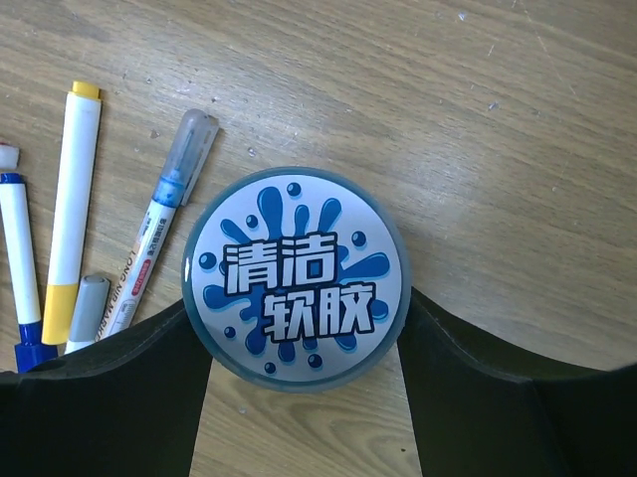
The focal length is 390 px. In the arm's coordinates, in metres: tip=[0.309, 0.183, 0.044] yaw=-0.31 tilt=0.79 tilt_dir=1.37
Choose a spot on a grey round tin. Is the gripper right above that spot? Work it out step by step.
Grey round tin: pixel (296, 278)
Spot straight below the gripper: (305, 292)
Offset right in the image ≈ 0.004 m
Offset up in the image ≈ 0.014 m
Image right, in the arm's axes = (cos(yaw), sin(yaw)) = (cos(-0.31), sin(-0.31)) = (0.952, -0.305)
Image up, in the arm's axes = (-sin(yaw), cos(yaw)) = (0.305, 0.952)
Move = offset right × image right + offset up × image up = 0.004 × (0.952, -0.305) + 0.014 × (0.305, 0.952) = (0.008, 0.012) m
Target = tip + move = (0.309, 0.183) + (0.008, 0.012) = (0.317, 0.195) m
Length of the move = √(0.008² + 0.012²) = 0.014 m
Lined up (within 0.02 m)? 0.014 < 0.02, so yes
